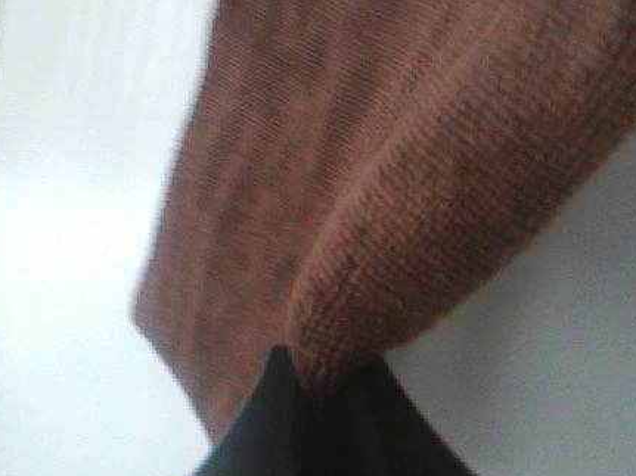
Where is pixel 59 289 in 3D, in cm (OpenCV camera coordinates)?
(-10.5, 2.1, 30.3)

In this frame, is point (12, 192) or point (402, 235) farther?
point (12, 192)

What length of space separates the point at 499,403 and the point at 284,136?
0.089m

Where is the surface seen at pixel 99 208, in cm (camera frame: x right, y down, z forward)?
(-8.3, -1.1, 28.0)

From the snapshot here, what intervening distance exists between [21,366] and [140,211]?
0.111 meters

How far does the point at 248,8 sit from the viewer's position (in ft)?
0.674

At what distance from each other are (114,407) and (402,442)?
21.7 centimetres

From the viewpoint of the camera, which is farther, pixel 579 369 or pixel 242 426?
pixel 579 369

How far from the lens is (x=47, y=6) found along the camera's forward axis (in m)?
0.292

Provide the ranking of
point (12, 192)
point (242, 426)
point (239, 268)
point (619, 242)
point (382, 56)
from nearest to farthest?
1. point (242, 426)
2. point (619, 242)
3. point (382, 56)
4. point (239, 268)
5. point (12, 192)

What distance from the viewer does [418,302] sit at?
0.106 metres

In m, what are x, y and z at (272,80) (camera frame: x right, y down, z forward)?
(-0.013, -0.044, 0.203)

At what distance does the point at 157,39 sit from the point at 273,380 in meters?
0.179

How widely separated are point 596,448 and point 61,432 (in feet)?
0.732

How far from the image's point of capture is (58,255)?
0.989 ft

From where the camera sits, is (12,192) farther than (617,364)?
Yes

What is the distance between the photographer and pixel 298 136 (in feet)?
0.655

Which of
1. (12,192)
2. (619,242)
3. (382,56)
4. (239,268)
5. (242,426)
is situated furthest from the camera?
(12,192)

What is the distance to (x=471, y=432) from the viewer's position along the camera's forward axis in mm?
182

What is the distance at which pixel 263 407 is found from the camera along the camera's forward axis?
0.314ft

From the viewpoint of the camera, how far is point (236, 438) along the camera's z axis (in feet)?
0.292

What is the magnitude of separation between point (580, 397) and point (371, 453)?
94mm

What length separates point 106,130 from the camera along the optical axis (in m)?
0.273
